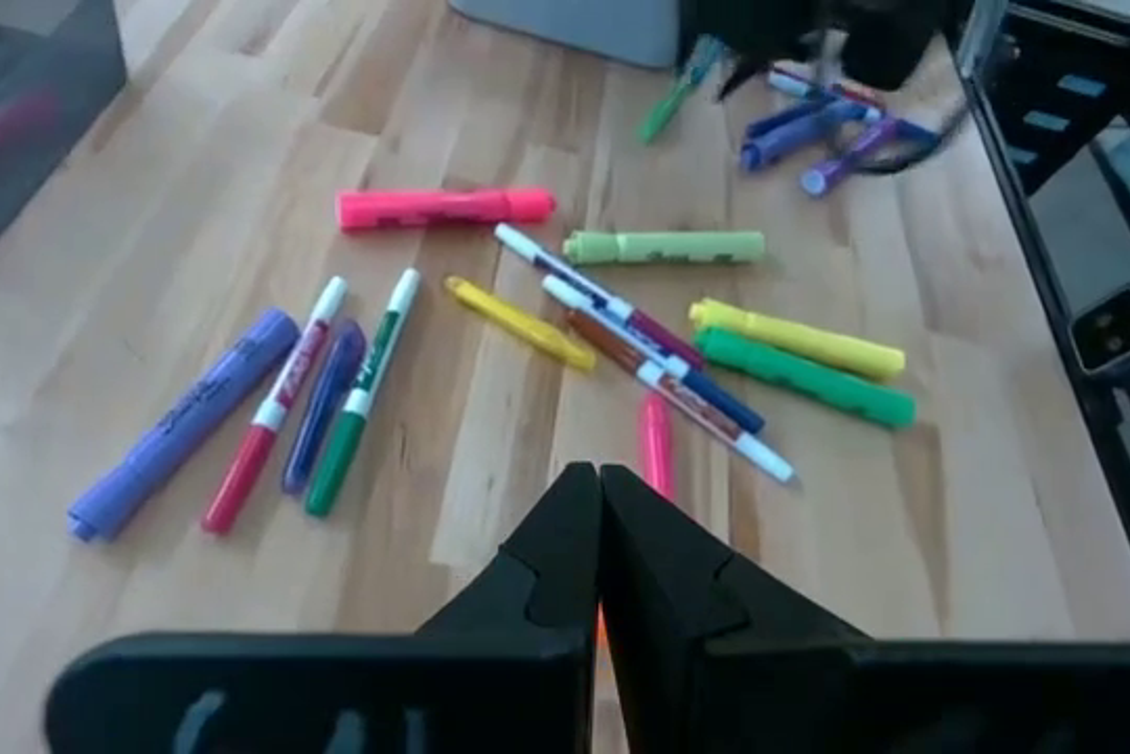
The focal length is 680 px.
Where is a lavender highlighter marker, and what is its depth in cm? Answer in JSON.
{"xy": [109, 503], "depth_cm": 25.5}
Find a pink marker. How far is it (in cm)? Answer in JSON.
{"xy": [490, 206], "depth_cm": 37.9}
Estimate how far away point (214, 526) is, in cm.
26.6
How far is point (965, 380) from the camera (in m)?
0.40
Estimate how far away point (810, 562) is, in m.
0.32
